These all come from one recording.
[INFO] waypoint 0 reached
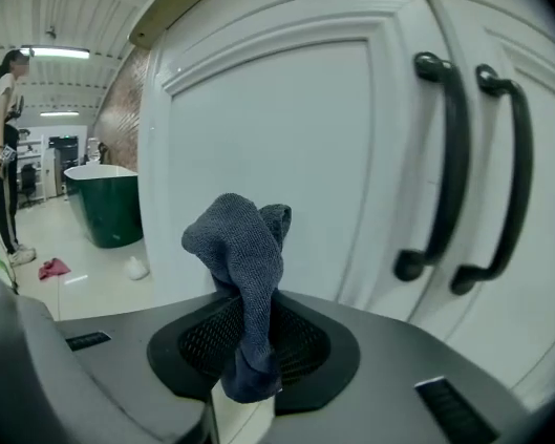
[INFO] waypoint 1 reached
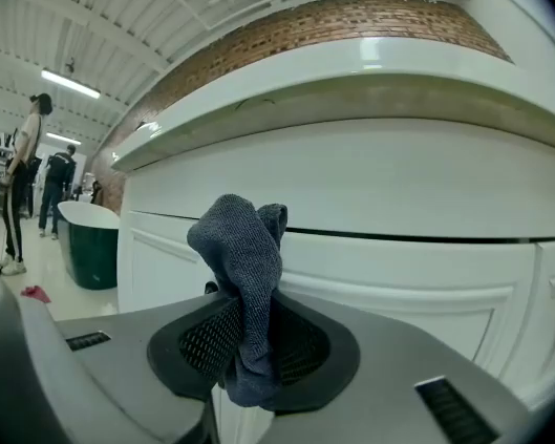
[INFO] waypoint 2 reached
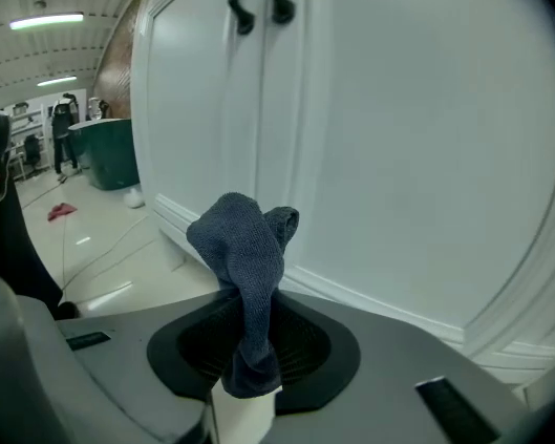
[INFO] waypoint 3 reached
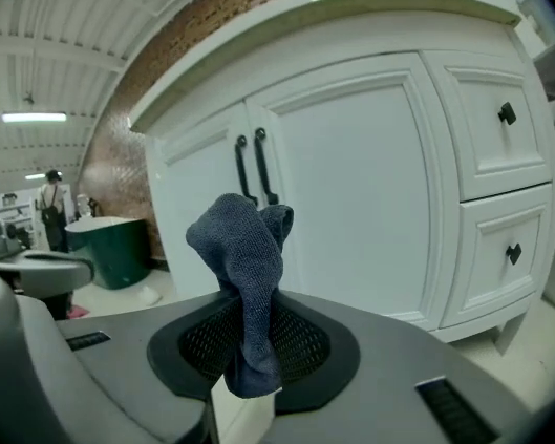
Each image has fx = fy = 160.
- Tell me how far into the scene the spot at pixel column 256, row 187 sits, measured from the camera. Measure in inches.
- 10.1 inches
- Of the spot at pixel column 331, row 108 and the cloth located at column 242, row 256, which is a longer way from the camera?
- the spot at pixel column 331, row 108
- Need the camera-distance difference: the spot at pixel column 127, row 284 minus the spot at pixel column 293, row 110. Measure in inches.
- 28.4 inches
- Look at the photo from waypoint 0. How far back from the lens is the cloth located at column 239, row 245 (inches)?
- 3.6 inches
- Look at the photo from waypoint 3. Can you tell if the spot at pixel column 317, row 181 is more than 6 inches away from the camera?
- yes
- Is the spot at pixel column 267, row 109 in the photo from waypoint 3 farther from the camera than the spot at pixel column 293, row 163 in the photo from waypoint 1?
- yes
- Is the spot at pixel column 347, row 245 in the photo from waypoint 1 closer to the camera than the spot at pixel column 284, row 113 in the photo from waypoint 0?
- no
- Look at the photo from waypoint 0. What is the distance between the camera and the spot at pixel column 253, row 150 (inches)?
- 4.4 inches
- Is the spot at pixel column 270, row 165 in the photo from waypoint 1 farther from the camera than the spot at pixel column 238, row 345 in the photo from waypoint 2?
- yes
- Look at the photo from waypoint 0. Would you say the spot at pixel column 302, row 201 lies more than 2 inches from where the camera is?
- yes
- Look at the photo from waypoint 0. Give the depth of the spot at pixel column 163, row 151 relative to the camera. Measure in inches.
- 6.4 inches
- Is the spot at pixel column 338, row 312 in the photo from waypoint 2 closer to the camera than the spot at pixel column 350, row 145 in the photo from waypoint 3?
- yes
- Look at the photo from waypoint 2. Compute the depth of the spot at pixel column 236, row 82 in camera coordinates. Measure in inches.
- 3.9 inches
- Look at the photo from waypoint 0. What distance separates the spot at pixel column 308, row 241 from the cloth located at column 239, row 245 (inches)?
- 1.9 inches
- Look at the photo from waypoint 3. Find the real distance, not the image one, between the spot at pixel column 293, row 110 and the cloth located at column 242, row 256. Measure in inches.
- 8.9 inches
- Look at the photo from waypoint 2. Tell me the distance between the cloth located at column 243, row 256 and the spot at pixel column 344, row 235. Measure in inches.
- 2.9 inches
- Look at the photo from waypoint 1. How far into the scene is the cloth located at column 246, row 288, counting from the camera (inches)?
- 3.6 inches
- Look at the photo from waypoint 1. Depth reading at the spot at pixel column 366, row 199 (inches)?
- 4.5 inches
